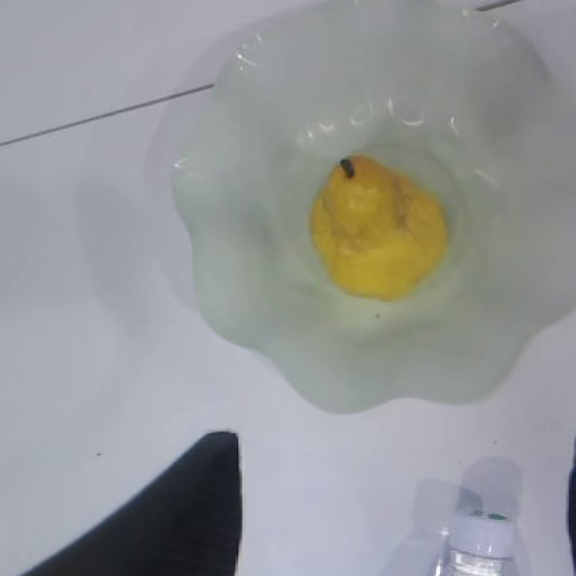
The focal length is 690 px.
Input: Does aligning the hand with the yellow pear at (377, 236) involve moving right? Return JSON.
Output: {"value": false}
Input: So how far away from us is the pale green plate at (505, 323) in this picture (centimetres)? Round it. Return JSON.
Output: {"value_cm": 35}
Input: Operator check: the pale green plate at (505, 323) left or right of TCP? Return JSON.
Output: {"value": "right"}
